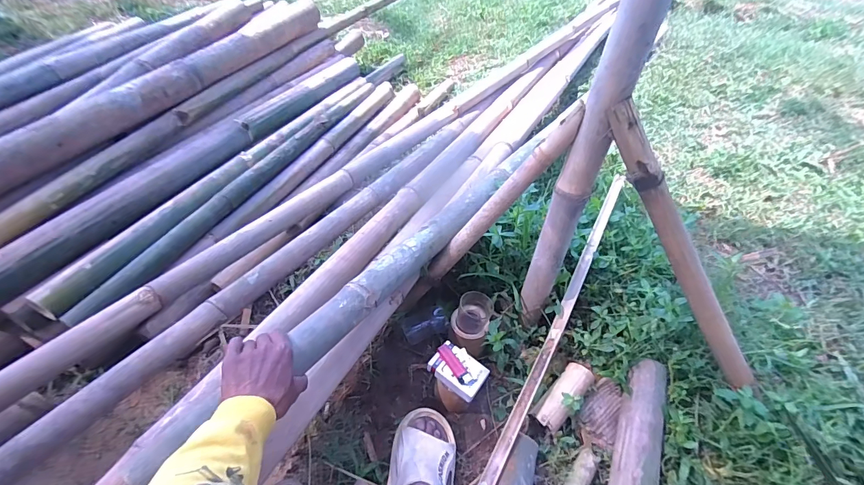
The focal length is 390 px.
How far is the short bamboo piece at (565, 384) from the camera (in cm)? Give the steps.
Endpoints: (586, 366), (541, 424)
Real span: about 14.2 cm
Apparent span = sqrt((586 - 541)^2 + (424 - 366)^2) = 73 px
Depth = focal length * real span / apparent span = 390 * 14.2 / 73 = 75.9 cm
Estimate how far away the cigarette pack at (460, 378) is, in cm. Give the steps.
Endpoints: (437, 349), (480, 388)
Real span: about 10.6 cm
Apparent span = sqrt((480 - 437)^2 + (388 - 349)^2) = 58 px
Depth = focal length * real span / apparent span = 390 * 10.6 / 58 = 71.3 cm
